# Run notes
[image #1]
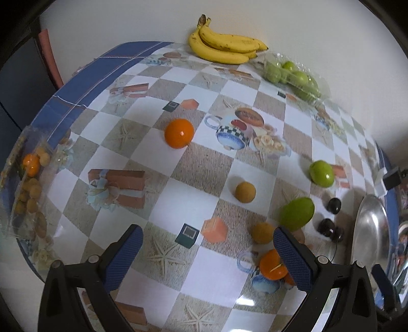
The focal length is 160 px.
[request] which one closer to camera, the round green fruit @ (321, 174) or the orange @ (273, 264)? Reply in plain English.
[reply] Between the round green fruit @ (321, 174) and the orange @ (273, 264), the lens is nearest to the orange.
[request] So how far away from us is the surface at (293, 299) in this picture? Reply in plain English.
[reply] The camera depth at the surface at (293, 299) is 0.142 m.
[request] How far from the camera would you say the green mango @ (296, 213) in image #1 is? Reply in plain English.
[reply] The green mango @ (296, 213) in image #1 appears at a camera distance of 0.158 m.
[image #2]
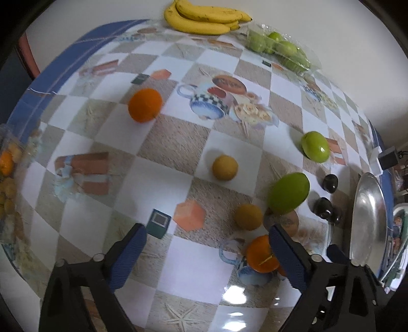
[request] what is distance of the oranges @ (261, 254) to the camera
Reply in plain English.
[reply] The distance from the camera to the oranges @ (261, 254) is 0.119 m.
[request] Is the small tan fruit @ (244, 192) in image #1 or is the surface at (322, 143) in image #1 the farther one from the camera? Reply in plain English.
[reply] Comparing how far the small tan fruit @ (244, 192) in image #1 and the surface at (322, 143) in image #1 are from the camera, the farther is the surface at (322, 143) in image #1.
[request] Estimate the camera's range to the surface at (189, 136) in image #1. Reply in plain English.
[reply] The image puts the surface at (189, 136) in image #1 at a depth of 0.192 m.
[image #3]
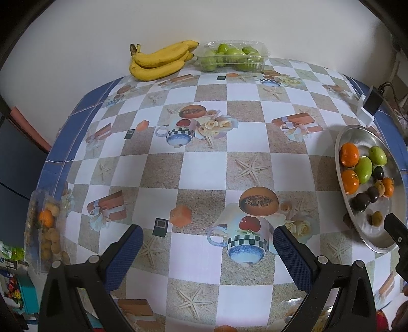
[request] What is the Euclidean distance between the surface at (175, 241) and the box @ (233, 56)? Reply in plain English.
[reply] As the crow flies, the surface at (175, 241) to the box @ (233, 56) is 0.398 m.
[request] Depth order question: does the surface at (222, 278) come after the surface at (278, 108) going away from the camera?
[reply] No.
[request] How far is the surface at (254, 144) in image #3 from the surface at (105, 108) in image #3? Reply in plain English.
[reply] The direct distance between the surface at (254, 144) in image #3 and the surface at (105, 108) in image #3 works out to 0.419 m.
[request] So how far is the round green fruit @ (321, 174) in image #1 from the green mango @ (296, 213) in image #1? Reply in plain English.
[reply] The vector from the round green fruit @ (321, 174) in image #1 to the green mango @ (296, 213) in image #1 has a length of 0.085 m.
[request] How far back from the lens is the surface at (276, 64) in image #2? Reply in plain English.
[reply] The surface at (276, 64) in image #2 is at a depth of 0.247 m.
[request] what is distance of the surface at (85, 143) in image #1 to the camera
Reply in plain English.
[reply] The distance from the camera to the surface at (85, 143) in image #1 is 0.199 m.
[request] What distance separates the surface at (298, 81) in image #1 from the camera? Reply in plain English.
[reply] The surface at (298, 81) in image #1 has a depth from the camera of 0.264 m.
